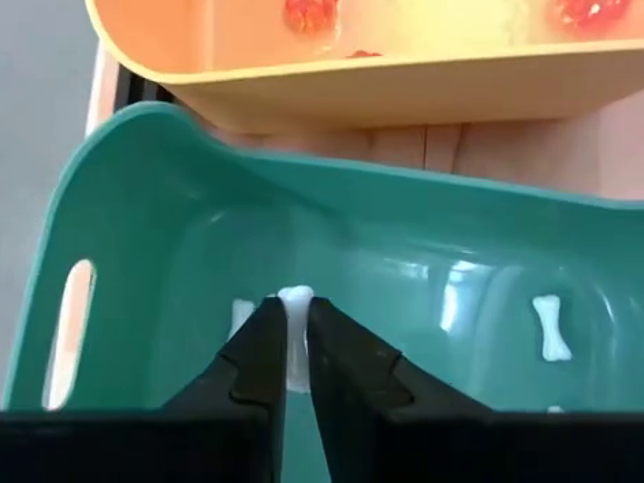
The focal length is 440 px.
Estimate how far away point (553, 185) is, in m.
0.18
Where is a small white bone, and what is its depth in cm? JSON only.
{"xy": [546, 304], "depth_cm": 17.0}
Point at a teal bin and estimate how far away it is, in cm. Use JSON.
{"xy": [208, 223], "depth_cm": 19.2}
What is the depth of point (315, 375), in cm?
9.2
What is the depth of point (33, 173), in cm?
113.2
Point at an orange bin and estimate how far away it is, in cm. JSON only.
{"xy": [491, 56], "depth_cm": 11.0}
